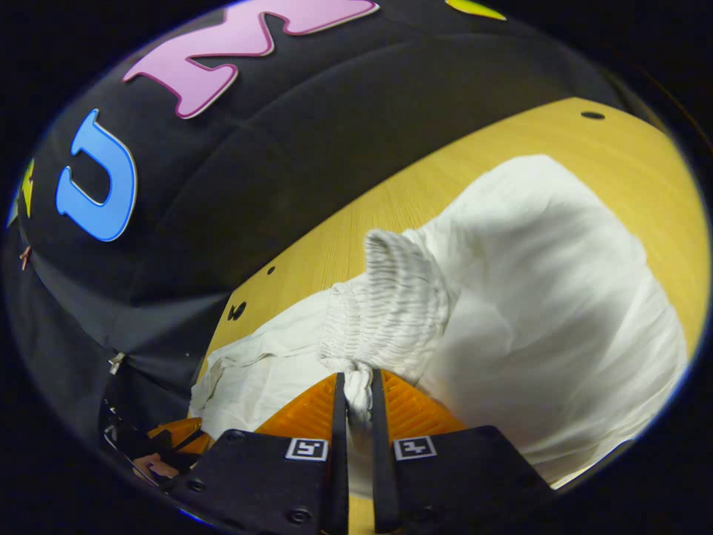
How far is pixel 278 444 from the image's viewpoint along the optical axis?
0.190 feet

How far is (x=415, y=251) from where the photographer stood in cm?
15.7

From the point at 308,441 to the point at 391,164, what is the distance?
40.9cm

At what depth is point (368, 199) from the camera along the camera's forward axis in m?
0.382

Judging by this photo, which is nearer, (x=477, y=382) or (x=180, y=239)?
(x=477, y=382)

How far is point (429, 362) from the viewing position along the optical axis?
0.132 m

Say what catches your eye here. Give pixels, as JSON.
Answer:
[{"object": "trousers", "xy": [543, 297]}]

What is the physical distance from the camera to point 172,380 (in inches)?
18.52

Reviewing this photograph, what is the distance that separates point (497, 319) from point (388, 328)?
0.068m

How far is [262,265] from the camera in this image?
0.516 m

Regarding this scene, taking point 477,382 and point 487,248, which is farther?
point 487,248

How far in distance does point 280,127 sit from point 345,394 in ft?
1.186

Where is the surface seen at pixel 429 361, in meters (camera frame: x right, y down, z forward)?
(0.046, 0.066, 0.132)

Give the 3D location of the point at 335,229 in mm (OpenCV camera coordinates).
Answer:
(-35, -72, 393)

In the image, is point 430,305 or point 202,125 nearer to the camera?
point 430,305

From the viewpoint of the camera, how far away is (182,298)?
1.801ft

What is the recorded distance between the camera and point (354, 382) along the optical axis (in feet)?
0.390

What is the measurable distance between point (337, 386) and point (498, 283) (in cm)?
11.8
